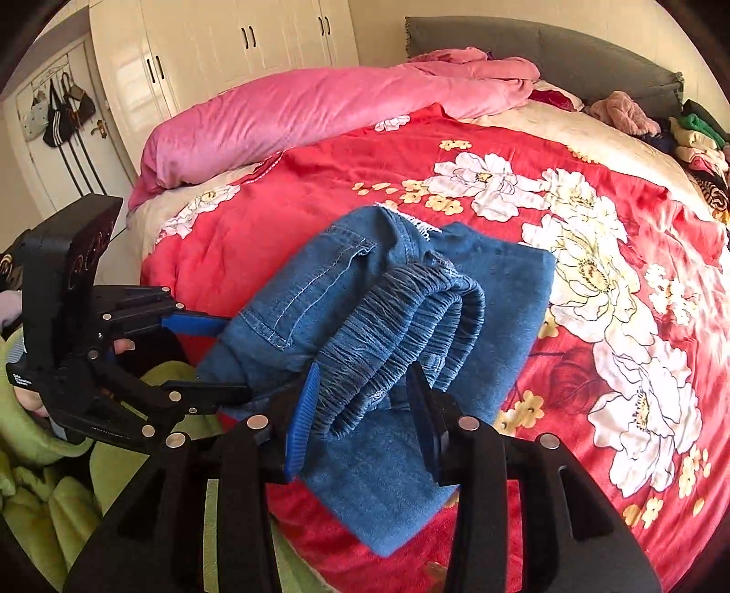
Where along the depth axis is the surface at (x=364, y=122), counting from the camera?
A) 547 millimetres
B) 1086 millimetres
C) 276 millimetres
A
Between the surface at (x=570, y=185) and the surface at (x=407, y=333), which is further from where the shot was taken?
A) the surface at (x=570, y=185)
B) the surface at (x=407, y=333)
A
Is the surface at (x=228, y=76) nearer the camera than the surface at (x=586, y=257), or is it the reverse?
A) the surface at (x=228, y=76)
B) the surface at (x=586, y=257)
B
